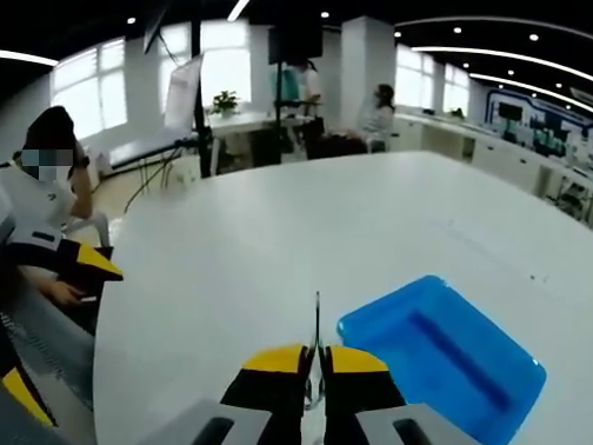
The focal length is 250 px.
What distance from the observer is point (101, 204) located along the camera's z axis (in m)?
2.50

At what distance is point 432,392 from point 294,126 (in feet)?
7.45

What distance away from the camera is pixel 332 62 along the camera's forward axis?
3.98 m

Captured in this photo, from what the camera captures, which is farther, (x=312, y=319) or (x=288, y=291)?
(x=288, y=291)

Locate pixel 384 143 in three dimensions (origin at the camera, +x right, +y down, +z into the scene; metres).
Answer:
(0.813, -0.751, 2.152)

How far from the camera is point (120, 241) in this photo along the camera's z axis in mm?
381

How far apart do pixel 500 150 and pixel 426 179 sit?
2055 millimetres

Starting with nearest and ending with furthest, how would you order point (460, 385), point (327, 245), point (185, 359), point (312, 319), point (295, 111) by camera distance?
point (460, 385)
point (185, 359)
point (312, 319)
point (327, 245)
point (295, 111)

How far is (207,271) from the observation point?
0.32 meters

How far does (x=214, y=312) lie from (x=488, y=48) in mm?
5536

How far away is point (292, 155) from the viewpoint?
2.27 m

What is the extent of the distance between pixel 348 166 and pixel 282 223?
0.37 meters

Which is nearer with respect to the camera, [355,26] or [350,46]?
[355,26]

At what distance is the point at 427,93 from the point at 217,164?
5335 mm

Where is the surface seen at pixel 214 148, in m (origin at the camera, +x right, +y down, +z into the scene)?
(-0.684, -0.609, 1.933)

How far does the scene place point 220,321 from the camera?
0.24 metres

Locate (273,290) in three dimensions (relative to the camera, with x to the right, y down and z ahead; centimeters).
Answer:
(-2.8, 8.0, 28.7)

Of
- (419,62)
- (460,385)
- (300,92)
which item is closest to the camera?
(460,385)

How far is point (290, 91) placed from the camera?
1616mm

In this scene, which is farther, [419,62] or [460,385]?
[419,62]

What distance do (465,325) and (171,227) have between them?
0.47 meters

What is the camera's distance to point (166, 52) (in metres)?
2.96

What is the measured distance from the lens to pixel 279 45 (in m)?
1.50
